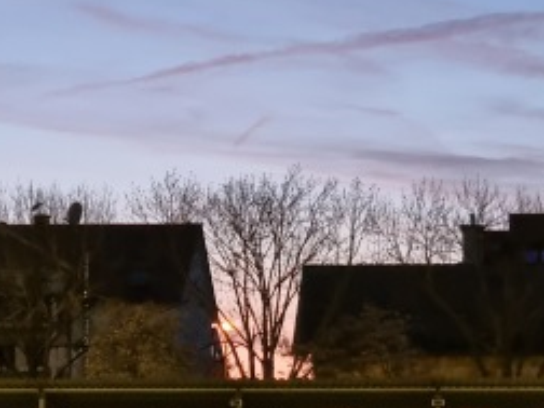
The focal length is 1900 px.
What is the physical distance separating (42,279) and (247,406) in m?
19.3

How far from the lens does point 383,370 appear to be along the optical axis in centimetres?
7798

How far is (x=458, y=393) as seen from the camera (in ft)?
190

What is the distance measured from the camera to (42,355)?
3051 inches

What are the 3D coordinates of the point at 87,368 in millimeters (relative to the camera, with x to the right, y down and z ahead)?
(-7345, 6544, 75253)

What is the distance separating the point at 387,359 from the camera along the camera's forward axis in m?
78.8

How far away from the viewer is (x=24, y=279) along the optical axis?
78820 millimetres

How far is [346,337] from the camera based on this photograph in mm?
80334

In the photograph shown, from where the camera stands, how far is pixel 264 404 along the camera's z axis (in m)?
61.8

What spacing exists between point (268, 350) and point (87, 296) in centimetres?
801

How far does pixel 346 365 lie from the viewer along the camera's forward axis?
78128mm

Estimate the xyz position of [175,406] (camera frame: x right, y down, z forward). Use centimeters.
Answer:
(-312, 661, 6164)

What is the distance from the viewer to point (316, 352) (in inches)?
3090

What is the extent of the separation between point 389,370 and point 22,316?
15416 mm

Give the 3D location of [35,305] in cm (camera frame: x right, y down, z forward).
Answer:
(-978, 421, 7810)

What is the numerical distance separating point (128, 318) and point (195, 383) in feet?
63.5
